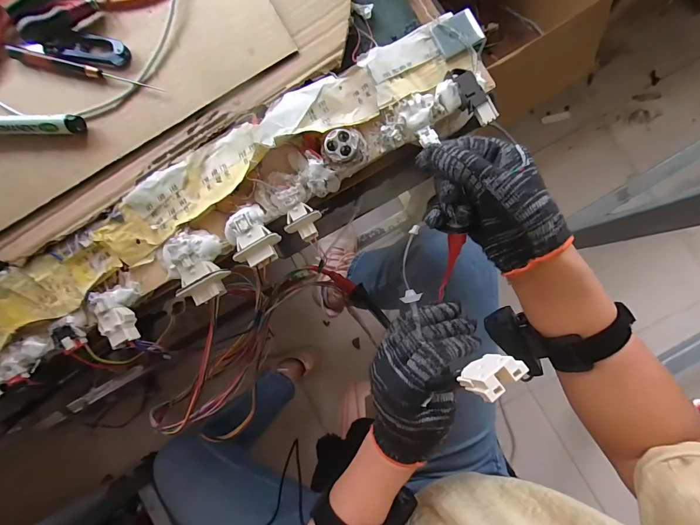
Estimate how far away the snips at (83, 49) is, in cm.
31.8
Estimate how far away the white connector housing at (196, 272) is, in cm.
28.8
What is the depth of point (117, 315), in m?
0.284
